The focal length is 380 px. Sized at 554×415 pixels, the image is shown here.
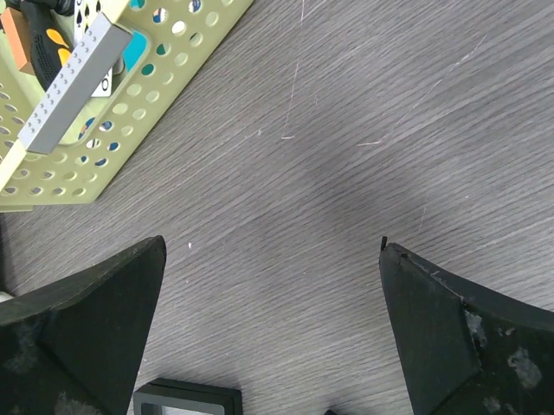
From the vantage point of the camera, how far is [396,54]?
19.4cm

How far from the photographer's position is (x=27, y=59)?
282 mm

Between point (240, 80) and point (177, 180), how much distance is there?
0.253 ft

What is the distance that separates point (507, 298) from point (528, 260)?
97mm

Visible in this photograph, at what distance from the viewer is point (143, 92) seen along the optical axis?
0.223 m

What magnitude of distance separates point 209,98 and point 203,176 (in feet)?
0.168

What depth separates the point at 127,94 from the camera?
216 mm

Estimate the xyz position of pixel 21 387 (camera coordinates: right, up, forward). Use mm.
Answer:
(-47, -33, 67)

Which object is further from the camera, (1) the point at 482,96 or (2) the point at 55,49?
(2) the point at 55,49

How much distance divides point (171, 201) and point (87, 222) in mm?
84

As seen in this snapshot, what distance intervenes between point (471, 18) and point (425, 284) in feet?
0.477

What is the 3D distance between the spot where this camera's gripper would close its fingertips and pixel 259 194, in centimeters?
8.1

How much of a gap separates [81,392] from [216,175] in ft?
0.540

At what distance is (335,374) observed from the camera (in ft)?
0.671

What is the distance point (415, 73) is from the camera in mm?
190

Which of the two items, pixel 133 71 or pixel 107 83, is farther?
pixel 107 83

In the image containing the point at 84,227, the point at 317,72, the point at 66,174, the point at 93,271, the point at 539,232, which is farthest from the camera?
the point at 84,227

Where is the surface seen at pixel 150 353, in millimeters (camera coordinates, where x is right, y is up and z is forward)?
(-89, -102, 261)

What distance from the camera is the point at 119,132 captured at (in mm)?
238

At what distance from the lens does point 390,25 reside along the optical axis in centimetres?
19.5

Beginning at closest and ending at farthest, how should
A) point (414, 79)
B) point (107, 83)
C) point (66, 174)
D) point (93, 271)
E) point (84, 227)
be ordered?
1. point (93, 271)
2. point (414, 79)
3. point (66, 174)
4. point (107, 83)
5. point (84, 227)

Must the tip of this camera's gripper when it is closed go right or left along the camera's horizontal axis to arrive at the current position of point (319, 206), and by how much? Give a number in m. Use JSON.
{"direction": "right", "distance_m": 0.027}

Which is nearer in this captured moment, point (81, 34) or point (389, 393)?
point (389, 393)

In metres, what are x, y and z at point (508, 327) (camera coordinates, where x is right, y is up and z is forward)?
(0.042, -0.022, 0.068)

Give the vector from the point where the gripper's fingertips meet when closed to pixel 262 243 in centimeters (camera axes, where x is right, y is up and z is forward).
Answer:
(-0.6, -0.4, 7.6)

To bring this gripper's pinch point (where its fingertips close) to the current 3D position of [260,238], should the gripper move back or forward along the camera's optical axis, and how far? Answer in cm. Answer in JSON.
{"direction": "forward", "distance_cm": 7.6}

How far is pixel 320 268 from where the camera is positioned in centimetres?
20.9
